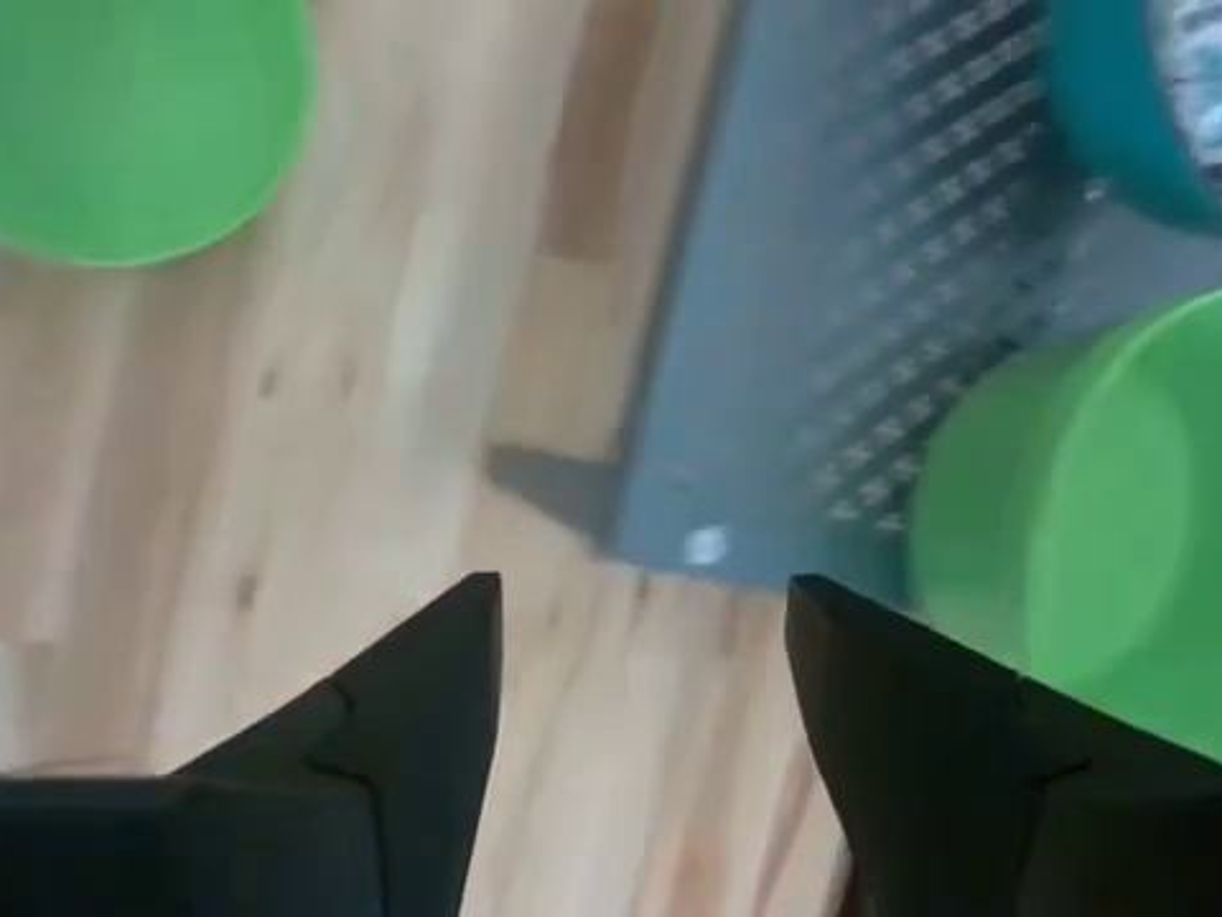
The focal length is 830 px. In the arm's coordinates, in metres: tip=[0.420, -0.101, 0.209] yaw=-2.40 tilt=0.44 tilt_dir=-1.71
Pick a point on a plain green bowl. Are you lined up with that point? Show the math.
Plain green bowl: pixel (95, 118)
Where the gripper would land: (402, 470)
Error right in the picture ~ -0.098 m
Error up in the picture ~ 0.118 m
Picture right, in the arm's axes = (cos(yaw), sin(yaw)) = (cos(-2.40), sin(-2.40)) = (-0.737, -0.675)
Picture up, in the arm's axes = (-sin(yaw), cos(yaw)) = (0.675, -0.737)
Move = error right * picture right + error up * picture up = -0.098 * (-0.737, -0.675) + 0.118 * (0.675, -0.737) = (0.152, -0.021) m
New position = tip + move = (0.420, -0.101) + (0.152, -0.021) = (0.572, -0.122) m
Distance to move = sqrt(0.152**2 + (-0.021)**2) = 0.153 m
Lined up (within 0.02 m)? 0.153 >= 0.02, so no
